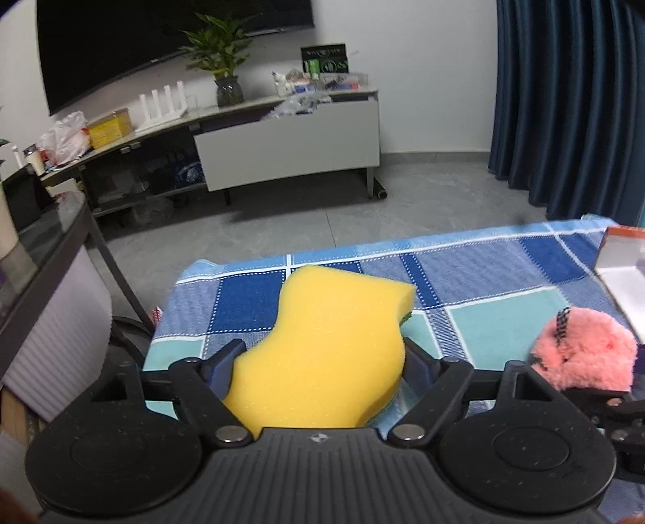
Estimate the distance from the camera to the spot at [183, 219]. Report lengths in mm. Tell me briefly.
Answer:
It's 1223 millimetres away.
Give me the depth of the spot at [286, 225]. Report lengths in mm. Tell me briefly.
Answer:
The spot at [286, 225] sits about 1095 millimetres away.
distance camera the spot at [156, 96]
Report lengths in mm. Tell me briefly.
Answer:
Close to 1017 millimetres.
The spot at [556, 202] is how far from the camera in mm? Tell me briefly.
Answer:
Around 933 millimetres.
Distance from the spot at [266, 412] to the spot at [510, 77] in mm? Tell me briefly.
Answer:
Roughly 1559 millimetres in a straight line.
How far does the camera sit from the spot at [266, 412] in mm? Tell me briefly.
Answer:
Close to 105 millimetres.
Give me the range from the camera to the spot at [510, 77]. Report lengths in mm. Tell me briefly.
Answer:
Looks like 957 millimetres.
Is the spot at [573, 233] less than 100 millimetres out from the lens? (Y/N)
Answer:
N
